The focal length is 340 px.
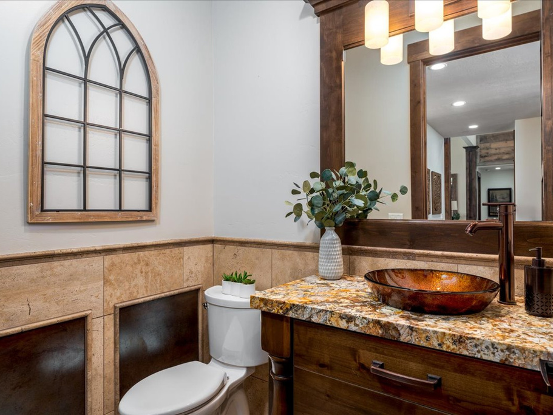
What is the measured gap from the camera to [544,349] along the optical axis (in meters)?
0.71

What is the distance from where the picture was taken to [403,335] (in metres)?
0.86

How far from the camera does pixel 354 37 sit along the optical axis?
1507 mm

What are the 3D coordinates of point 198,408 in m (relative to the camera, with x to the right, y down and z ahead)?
(-0.31, 0.79, 1.34)

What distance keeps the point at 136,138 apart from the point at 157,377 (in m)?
1.12

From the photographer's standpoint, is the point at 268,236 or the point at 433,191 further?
the point at 268,236

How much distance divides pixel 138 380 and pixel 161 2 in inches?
75.2

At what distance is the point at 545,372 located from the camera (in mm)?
690

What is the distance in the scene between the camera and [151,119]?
171 cm

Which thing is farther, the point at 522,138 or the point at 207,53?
the point at 207,53

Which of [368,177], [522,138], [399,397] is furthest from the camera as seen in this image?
[368,177]

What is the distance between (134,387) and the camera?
143cm

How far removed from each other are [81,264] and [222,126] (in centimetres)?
104

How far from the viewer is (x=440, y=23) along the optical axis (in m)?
1.29

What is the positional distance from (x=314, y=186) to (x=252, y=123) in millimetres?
641

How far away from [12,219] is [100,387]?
31.8 inches

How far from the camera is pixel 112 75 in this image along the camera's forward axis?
5.15 feet

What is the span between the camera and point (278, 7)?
5.80 feet

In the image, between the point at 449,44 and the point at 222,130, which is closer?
the point at 449,44

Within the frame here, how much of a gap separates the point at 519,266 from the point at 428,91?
0.74 meters

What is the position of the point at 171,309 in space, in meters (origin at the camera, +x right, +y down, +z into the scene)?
(-0.56, 0.54, 1.79)

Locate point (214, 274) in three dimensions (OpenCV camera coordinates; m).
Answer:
(-0.37, 0.40, 2.01)

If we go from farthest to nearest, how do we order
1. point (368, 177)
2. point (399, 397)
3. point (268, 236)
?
point (268, 236) → point (368, 177) → point (399, 397)
